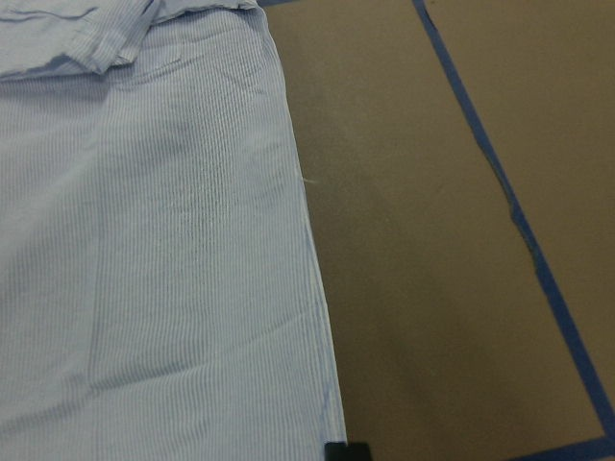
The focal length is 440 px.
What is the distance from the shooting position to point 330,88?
0.36m

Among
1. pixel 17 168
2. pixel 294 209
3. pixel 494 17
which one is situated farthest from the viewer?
pixel 494 17

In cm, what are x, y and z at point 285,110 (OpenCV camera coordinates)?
(-1.7, -9.0, 33.8)

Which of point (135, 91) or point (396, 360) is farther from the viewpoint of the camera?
point (135, 91)

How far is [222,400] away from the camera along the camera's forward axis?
0.26 meters

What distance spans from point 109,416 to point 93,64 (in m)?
0.26

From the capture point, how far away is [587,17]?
38.2 centimetres

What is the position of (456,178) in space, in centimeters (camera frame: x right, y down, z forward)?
(10.6, -3.6, 31.7)

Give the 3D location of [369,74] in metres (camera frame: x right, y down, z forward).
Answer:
(0.049, -0.126, 0.362)

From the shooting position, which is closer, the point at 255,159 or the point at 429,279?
the point at 429,279

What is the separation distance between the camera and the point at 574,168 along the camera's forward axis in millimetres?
316

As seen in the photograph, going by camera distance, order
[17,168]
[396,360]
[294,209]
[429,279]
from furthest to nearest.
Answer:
1. [17,168]
2. [294,209]
3. [429,279]
4. [396,360]

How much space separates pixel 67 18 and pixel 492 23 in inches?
14.79

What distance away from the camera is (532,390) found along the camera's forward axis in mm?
254

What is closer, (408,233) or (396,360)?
(396,360)

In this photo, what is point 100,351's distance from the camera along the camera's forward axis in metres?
0.27

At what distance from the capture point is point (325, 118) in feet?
1.13

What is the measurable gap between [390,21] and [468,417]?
319 millimetres

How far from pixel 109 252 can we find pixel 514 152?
0.964 ft

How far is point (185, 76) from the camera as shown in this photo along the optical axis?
36.5cm

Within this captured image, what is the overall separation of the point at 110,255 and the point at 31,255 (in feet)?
0.18

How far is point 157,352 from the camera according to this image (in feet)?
0.88

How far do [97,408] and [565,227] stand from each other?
0.31 m
